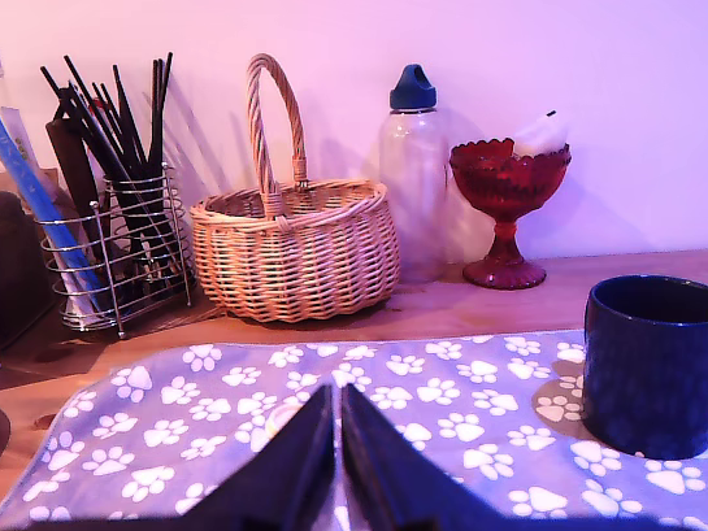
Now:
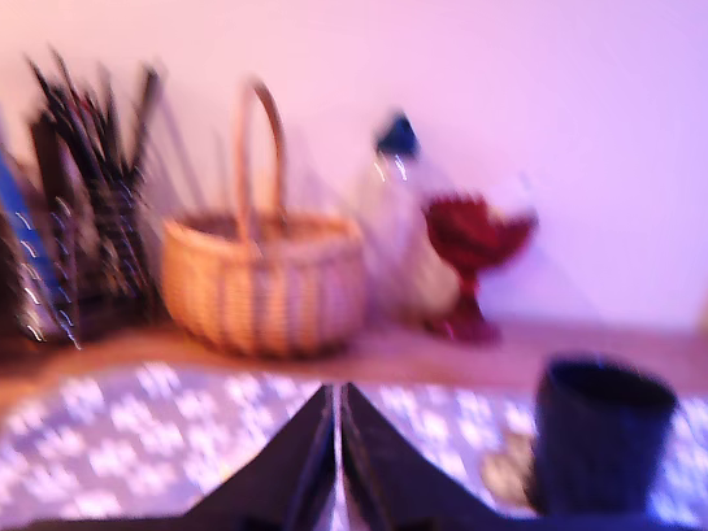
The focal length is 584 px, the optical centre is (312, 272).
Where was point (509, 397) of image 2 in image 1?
[560, 335]
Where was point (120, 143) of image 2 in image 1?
[136, 136]
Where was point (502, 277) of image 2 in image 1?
[538, 216]
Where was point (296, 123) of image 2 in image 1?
[307, 91]
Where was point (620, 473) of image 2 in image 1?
[679, 386]
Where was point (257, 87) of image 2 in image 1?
[263, 59]
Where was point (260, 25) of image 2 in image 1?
out of view
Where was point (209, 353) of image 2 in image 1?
[250, 326]
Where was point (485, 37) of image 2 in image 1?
out of view
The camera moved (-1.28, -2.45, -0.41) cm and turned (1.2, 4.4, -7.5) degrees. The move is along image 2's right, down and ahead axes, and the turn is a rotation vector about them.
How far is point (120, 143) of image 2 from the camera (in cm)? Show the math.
In image 1: (136, 136)
Lens distortion: small
With the camera's turn undone = (136, 136) rotated by (-1.2, -4.4, 7.5) degrees = (106, 120)
Shift in y = 120 - 143 = -23 px
Pixels from centre = 120 - 272 = -152 px
Depth = (focal length * move down - pixels from centre * move ahead) / shift = (584 * (-2.45) - (-152) * (-0.41)) / (-23) = (-1430.8 - 62.32) / (-23) = -1493.12 / (-23) = 64.9 cm
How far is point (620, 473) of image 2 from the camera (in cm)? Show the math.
In image 1: (679, 386)
Lens distortion: small
With the camera's turn undone = (679, 386) rotated by (-1.2, -4.4, 7.5) degrees = (603, 436)
Shift in y = 436 - 473 = -37 px
Pixels from centre = 436 - 272 = 164 px
Depth = (focal length * move down - pixels from centre * move ahead) / shift = (584 * (-2.45) - 164 * (-0.41)) / (-37) = (-1430.8 - (-67.24)) / (-37) = -1363.56 / (-37) = 36.9 cm
